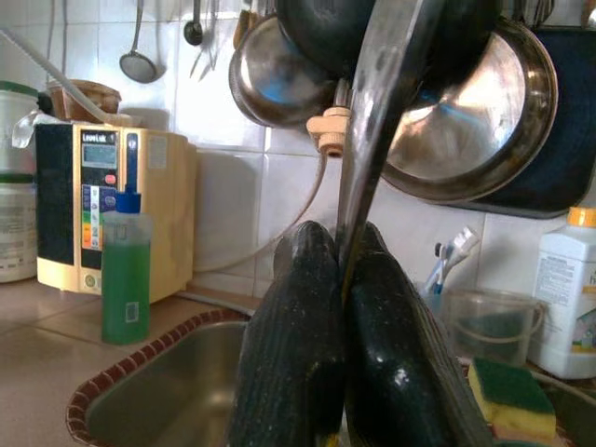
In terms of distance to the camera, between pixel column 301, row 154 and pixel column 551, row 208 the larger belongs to pixel column 301, row 154.
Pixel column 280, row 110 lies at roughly fifty-six centimetres from the camera.
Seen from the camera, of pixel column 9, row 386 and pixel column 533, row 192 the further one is pixel column 533, row 192.
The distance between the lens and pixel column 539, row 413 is thirty-nine centimetres.
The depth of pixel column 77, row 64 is seventy-eight centimetres.
